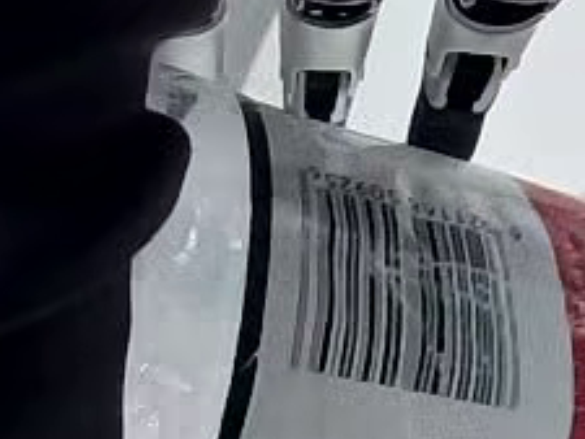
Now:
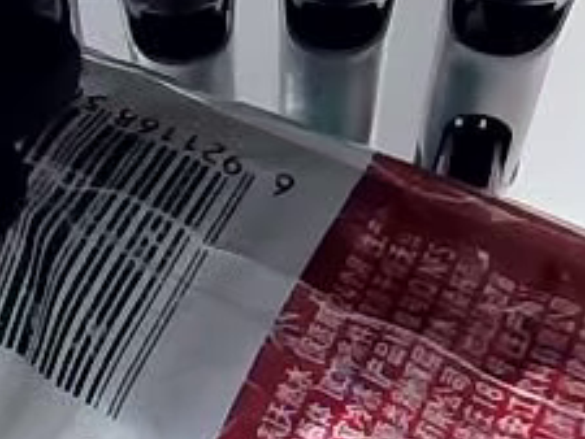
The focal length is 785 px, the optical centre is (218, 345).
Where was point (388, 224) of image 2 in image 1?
moved
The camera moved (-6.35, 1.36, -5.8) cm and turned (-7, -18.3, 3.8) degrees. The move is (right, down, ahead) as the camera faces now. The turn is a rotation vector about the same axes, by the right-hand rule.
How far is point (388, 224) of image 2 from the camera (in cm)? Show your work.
Match in image 1: it moved, so can't triangulate
Depth by eye ≈ 8.5 cm
